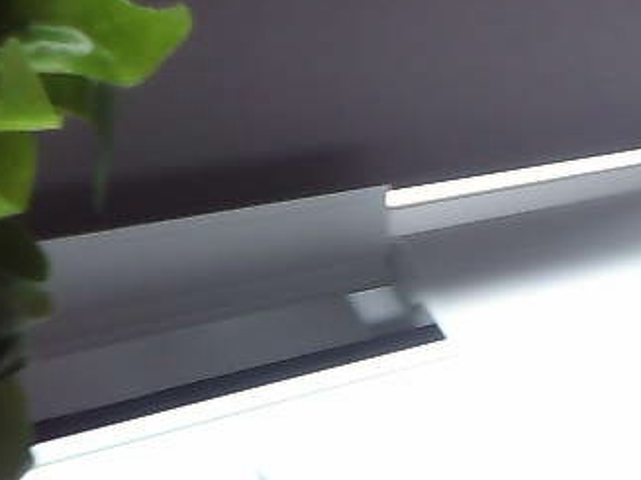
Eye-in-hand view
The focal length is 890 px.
Operator: What's the length of the vector from the surface at (142,124) to the surface at (602,273), in millimeters? No need to be exact.
Robot: 322 millimetres
Operator: Looking at this photo, what's the depth of the surface at (224,118), in millimeters? No need to be exact.
Robot: 553 millimetres
Operator: How much further away from here is the surface at (600,312) than the surface at (463,445), in millimeters? No need to be exact.
Robot: 97 millimetres
Operator: closer one? the surface at (426,439) / the surface at (602,273)
Robot: the surface at (426,439)
Operator: Give the depth of the surface at (142,124) relative to the camera. Answer in millimeters. No need to be exact.
Robot: 536 millimetres
Operator: Let me know the depth of the surface at (126,140). Answer in millimeters. No need to be exact.
Robot: 540 millimetres
